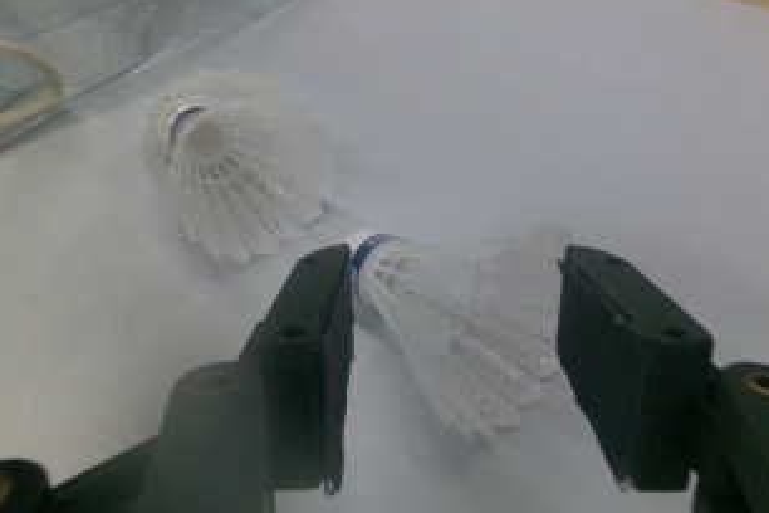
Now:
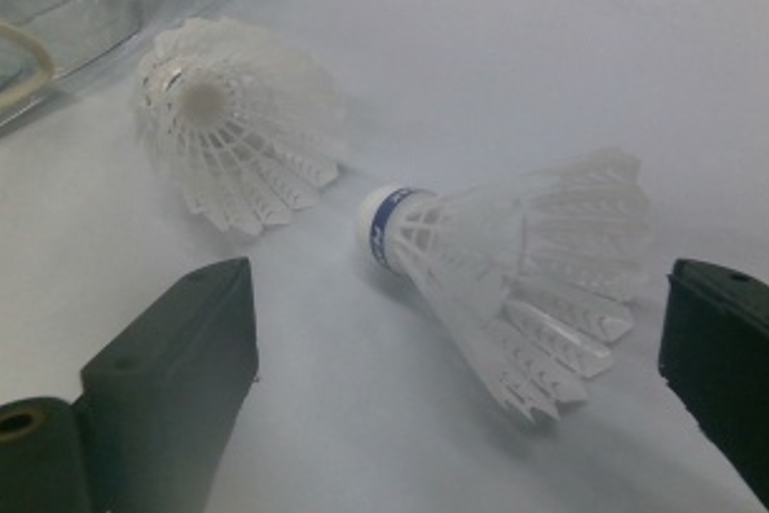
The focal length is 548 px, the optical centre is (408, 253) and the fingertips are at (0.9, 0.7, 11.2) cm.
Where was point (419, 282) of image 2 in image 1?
[387, 317]
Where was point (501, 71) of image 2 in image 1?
[470, 127]
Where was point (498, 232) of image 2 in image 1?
[457, 279]
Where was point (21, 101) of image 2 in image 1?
[29, 117]
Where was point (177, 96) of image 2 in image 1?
[185, 133]
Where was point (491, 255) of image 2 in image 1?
[450, 297]
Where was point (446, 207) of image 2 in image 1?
[414, 257]
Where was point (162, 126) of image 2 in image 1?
[168, 158]
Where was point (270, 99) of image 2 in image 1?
[266, 140]
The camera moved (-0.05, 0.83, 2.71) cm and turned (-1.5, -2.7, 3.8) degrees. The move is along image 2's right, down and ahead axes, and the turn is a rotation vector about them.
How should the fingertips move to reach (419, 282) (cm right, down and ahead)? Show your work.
Match in image 1: (387, 317)
Lens distortion: small
With the camera's turn undone = (387, 317) rotated by (1.5, 2.7, -3.8) degrees = (417, 303)
Disparity in y = 303 - 282 = 21 px
Pixels from centre = 303 - 253 = 50 px
Depth = (focal length · move down - pixels from centre · move ahead) / disparity = (548 · 0.83 - 50 · 2.71) / 21 = (454.84 - 135.5) / 21 = 319.34 / 21 = 15.2 cm
Right of the camera = (x - centre x) · depth / focal length = (419 - 408) · 15.2 / 548 = 0.3 cm
Down from the camera = (y - centre y) · depth / focal length = (282 - 253) · 15.2 / 548 = 0.8 cm
Offset = (right, down, depth) - fingertips = (0.3, 0.8, 15.2) - (0.9, 0.7, 11.2) = (-0.6, 0.1, 4.0) cm
Between the fingers? no
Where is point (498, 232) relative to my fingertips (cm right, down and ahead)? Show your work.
Match in image 1: (457, 279)
Lens distortion: small
With the camera's turn undone = (457, 279) rotated by (1.5, 2.7, -3.8) degrees = (484, 261)
Disparity in y = 261 - 232 = 29 px
Pixels from centre = 261 - 253 = 8 px
Depth = (focal length · move down - pixels from centre · move ahead) / disparity = (548 · 0.83 - 8 · 2.71) / 29 = (454.84 - 21.68) / 29 = 433.16 / 29 = 14.9 cm
Right of the camera = (x - centre x) · depth / focal length = (498 - 408) · 14.9 / 548 = 2.4 cm
Down from the camera = (y - centre y) · depth / focal length = (232 - 253) · 14.9 / 548 = -0.6 cm
Offset = (right, down, depth) - fingertips = (2.4, -0.6, 14.9) - (0.9, 0.7, 11.2) = (1.5, -1.3, 3.7) cm
Between the fingers? no
